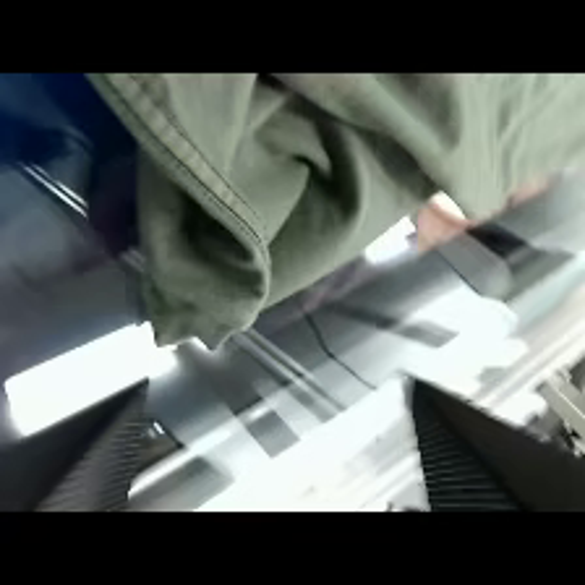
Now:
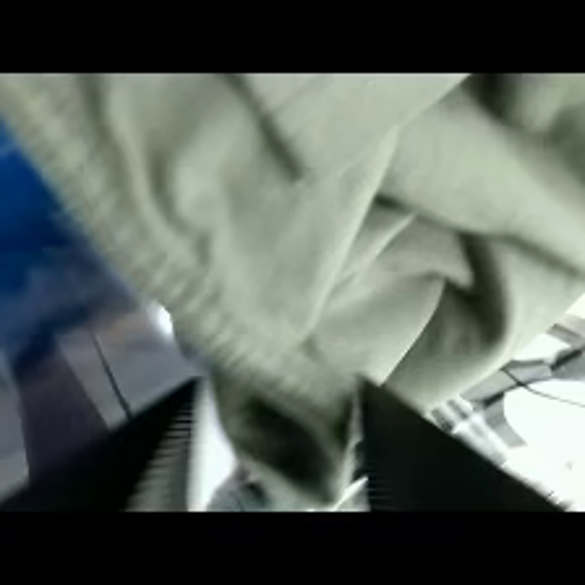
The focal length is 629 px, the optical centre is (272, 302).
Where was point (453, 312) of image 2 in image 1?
[324, 200]
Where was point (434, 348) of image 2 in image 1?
[312, 229]
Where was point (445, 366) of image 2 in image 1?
[321, 243]
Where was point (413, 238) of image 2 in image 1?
[291, 123]
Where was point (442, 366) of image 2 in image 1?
[319, 243]
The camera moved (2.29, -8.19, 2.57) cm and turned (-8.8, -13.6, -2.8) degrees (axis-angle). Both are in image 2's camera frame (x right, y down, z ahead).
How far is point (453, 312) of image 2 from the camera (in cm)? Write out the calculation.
In image 1: (324, 200)
Lens distortion: small
Without the rotation = (324, 200) rotated by (8.8, 13.6, 2.8) degrees = (494, 96)
Parallax in y = 96 - 312 = -216 px
Pixels from centre = 96 - 302 = -206 px
Depth = (focal length * move down - pixels from centre * move ahead) / parallax = (629 * (-8.19) - (-206) * 2.57) / (-216) = (-5151.51 - (-529.42)) / (-216) = -4622.09 / (-216) = 21.4 cm
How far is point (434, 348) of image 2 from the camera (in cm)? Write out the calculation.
In image 1: (312, 229)
Lens distortion: small
Without the rotation = (312, 229) rotated by (8.8, 13.6, 2.8) degrees = (478, 128)
Parallax in y = 128 - 348 = -220 px
Pixels from centre = 128 - 302 = -174 px
Depth = (focal length * move down - pixels from centre * move ahead) / parallax = (629 * (-8.19) - (-174) * 2.57) / (-220) = (-5151.51 - (-447.18)) / (-220) = -4704.33 / (-220) = 21.4 cm
